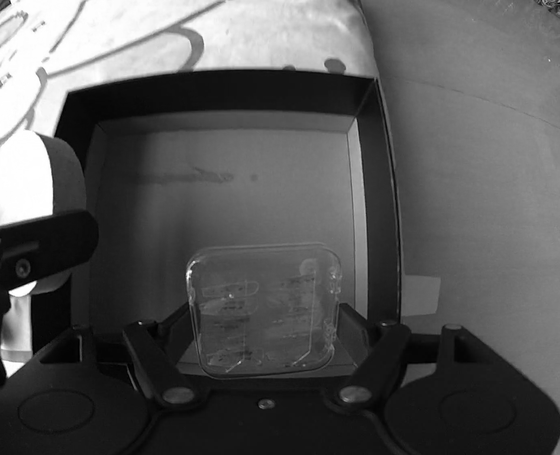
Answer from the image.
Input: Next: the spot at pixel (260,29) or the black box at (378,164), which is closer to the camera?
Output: The black box at (378,164).
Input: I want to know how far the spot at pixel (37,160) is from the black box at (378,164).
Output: 161 mm.
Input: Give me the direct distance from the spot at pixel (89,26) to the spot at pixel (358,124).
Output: 331 mm.
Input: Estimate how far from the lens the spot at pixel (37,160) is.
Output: 79 mm.
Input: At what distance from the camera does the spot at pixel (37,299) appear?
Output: 126 mm.
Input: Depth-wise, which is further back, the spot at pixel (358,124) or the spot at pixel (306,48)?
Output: The spot at pixel (306,48).
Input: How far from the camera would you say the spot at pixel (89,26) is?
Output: 245 mm.
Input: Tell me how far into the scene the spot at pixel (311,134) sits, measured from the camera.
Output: 214 mm.
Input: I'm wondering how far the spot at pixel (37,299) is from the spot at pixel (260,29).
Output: 278 mm.
